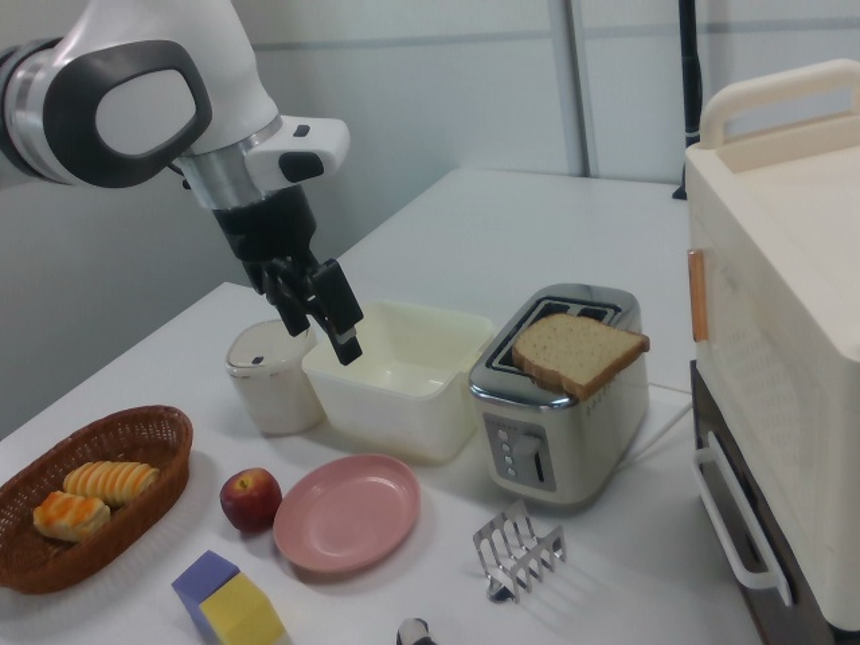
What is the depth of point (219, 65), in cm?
57.8
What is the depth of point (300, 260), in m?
0.67
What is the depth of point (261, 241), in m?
0.65
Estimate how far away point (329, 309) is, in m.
0.66
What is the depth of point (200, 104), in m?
0.56
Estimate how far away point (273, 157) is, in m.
0.61
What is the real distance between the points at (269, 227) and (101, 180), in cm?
14.1
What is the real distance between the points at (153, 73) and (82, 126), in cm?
5.8
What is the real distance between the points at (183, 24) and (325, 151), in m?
0.13
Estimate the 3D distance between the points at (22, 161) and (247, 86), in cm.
16.7
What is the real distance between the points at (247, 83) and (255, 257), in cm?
13.7
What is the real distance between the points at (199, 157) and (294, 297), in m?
0.14
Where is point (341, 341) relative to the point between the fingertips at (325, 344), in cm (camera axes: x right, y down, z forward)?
2.1, -0.4, -6.0
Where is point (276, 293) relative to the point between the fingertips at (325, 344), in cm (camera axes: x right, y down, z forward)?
-4.4, -4.7, -1.1
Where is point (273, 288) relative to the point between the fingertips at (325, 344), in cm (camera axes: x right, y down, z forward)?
-4.4, -5.1, -2.5
